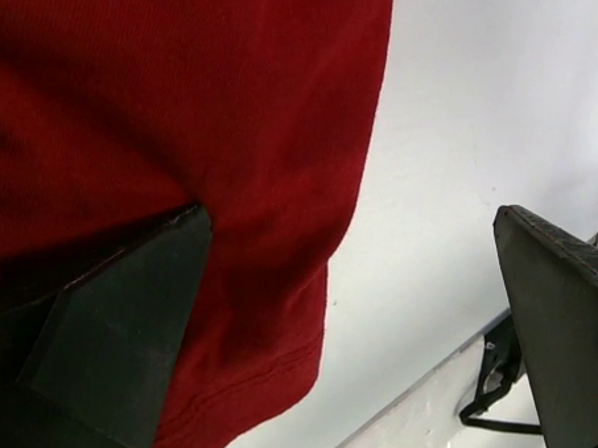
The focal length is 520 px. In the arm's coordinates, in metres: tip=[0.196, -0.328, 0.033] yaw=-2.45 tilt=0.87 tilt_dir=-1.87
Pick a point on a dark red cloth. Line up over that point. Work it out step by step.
Dark red cloth: at (165, 4)
Spot straight below the gripper: (307, 193)
Offset right in the image ≈ -0.038 m
Offset up in the image ≈ 0.062 m
Image right, in the arm's axes = (cos(yaw), sin(yaw)) = (cos(-2.45), sin(-2.45)) = (-0.770, -0.638)
Image up, in the arm's axes = (-sin(yaw), cos(yaw)) = (0.638, -0.770)
Move = offset right × image right + offset up × image up = -0.038 × (-0.770, -0.638) + 0.062 × (0.638, -0.770) = (0.069, -0.023) m
Goal = tip + move = (0.196, -0.328) + (0.069, -0.023) = (0.265, -0.351) m
Length of the move = √(0.069² + (-0.023)²) = 0.073 m
Lined up to begin with (within 0.02 m)? 0.073 ≥ 0.02, so no
